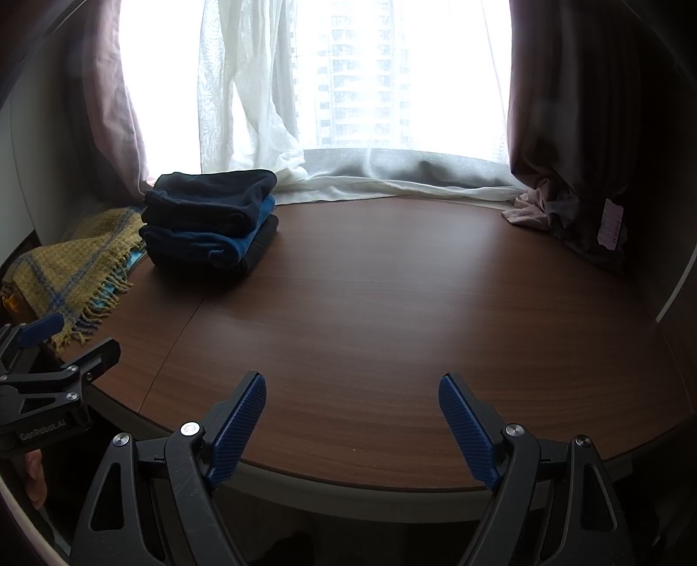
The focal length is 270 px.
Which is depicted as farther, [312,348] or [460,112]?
[460,112]

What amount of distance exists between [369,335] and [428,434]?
146mm

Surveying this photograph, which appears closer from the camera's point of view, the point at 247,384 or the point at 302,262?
the point at 247,384

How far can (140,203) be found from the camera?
1.908ft

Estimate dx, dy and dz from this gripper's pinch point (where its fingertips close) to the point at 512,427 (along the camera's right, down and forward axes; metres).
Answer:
(0.053, 0.007, -0.058)

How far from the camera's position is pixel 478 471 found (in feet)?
0.224

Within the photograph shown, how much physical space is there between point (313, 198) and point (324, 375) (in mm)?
518

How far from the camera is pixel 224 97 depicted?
0.488 meters

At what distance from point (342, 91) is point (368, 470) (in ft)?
2.603

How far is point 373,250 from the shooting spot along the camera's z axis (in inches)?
18.77

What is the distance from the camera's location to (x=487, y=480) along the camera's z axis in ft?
0.199

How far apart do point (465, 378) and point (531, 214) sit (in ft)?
1.813

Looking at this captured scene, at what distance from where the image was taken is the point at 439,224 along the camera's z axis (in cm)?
55.5

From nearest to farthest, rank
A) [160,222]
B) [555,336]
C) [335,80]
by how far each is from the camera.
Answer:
[555,336] < [160,222] < [335,80]

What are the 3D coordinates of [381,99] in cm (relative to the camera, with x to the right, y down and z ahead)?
(8.0, -52.6, 56.5)

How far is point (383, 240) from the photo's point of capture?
502 millimetres

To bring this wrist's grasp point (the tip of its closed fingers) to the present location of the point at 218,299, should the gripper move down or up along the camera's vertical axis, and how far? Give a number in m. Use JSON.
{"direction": "up", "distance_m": 0.034}

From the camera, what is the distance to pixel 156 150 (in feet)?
1.990

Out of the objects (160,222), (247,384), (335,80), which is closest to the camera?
(247,384)

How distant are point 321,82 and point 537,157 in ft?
1.934

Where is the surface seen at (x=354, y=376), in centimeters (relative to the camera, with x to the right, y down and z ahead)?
(0.3, 8.9, 29.3)

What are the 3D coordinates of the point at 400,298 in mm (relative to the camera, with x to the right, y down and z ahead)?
(70, 1, 385)

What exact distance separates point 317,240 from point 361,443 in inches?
14.89

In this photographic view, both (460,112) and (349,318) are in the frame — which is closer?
(349,318)

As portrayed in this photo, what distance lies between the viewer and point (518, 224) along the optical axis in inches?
22.39

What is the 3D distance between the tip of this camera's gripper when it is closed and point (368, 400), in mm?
161

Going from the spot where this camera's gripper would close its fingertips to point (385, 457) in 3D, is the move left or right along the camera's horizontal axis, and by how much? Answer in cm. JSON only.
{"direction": "right", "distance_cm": 3.1}
